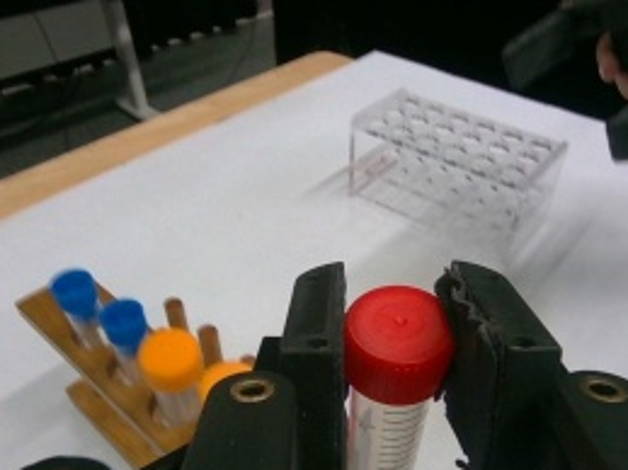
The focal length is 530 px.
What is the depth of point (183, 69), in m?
2.196
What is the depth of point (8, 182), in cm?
51.5
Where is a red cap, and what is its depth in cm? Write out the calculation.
Pixel: (398, 337)
Opposite edges: (398, 287), (398, 403)
Apparent span = 403 − 287 = 116 px
Physical span ≈ 2.2 cm
Distance = focal length × physical span ÷ apparent span = 530 × 2.2 ÷ 116 = 10.1 cm
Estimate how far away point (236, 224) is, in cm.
44.2
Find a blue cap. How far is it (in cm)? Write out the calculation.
Pixel: (73, 287)
Opposite edges: (75, 270), (75, 316)
Apparent span = 316 − 270 = 46 px
Physical span ≈ 1.9 cm
Distance = focal length × physical span ÷ apparent span = 530 × 1.9 ÷ 46 = 21.9 cm
